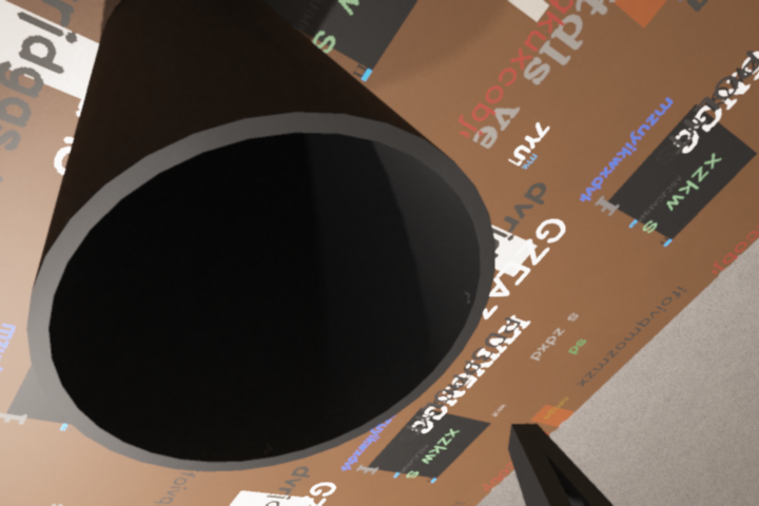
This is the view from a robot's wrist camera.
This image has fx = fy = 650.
which direction should the robot hand go, and how much, to face pixel (306, 19) straight on
A: right by 12 mm / up by 41 mm B: right by 12 mm / down by 41 mm
A
What is the vertical displacement of pixel (55, 349) from the gripper axis in the tool frame in mm?
up by 7 mm
Horizontally speaking, is pixel (55, 349) right of the tool tip?
A: No B: Yes
A
How far is it, along the gripper's heading, from the fingertips to the cup?
A: 133 mm B: 86 mm
B
Is pixel (384, 306) within a radius of 100 mm around the gripper fingertips?
A: Yes B: No
A
How far does the camera sit from pixel (306, 19)?
A: 321 mm B: 199 mm
B
How far must you still advance to be level with pixel (55, 349) in mm?
14 mm
